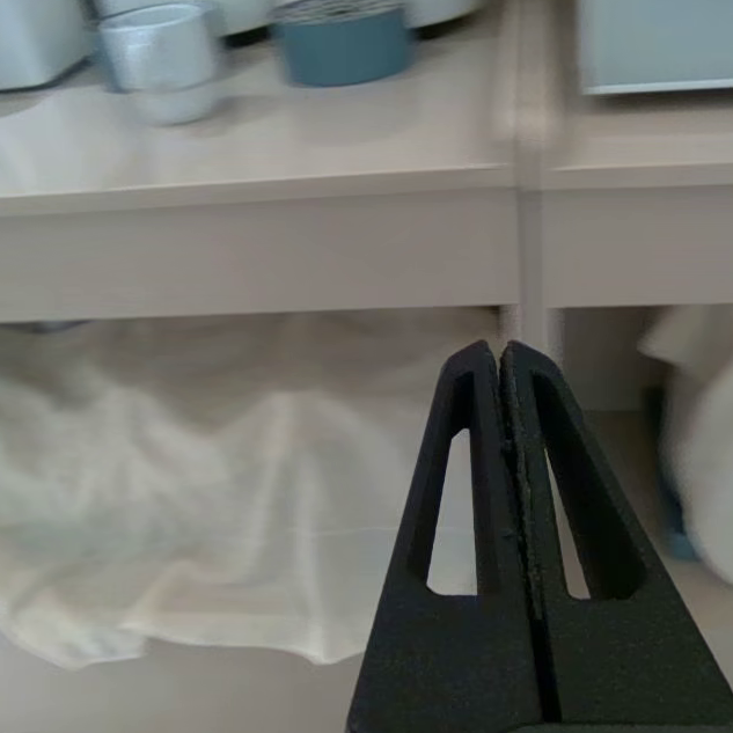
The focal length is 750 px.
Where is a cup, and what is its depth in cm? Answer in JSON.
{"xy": [163, 63], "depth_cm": 54.8}
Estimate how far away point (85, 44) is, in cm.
77.7
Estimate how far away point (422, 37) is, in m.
0.71
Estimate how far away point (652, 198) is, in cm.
46.5
